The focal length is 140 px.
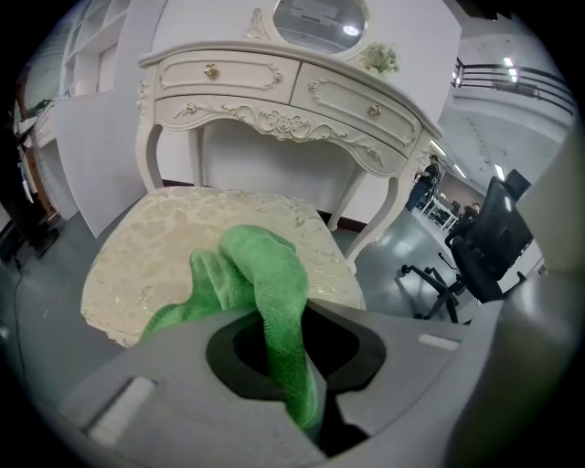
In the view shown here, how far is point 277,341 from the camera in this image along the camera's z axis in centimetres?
7.0

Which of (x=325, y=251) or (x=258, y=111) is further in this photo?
(x=258, y=111)

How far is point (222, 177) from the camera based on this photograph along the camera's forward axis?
2.671ft

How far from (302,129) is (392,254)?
3.828 feet

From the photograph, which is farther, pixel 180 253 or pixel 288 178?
pixel 288 178

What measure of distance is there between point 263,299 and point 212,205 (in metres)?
0.176

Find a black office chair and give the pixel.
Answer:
(474, 250)

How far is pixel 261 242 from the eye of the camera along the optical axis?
3.98 inches

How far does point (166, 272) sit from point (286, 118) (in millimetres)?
393

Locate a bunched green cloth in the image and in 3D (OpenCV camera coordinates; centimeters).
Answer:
(260, 269), at (-2.1, 2.5, 8.8)

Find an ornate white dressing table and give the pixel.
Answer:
(293,91)

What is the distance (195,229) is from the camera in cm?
14.8

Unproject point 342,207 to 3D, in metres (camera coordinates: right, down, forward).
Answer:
(0.326, -0.160, 0.865)

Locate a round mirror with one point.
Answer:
(319,18)

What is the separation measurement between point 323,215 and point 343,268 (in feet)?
2.773

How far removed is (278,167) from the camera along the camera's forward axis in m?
0.788

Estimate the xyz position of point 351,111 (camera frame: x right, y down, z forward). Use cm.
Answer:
(15.3, -31.0, 27.4)

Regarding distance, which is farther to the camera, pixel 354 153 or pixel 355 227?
pixel 355 227

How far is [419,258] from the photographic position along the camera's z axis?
109.3 cm

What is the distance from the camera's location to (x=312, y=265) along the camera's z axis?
16.1 cm

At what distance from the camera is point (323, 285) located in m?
0.146
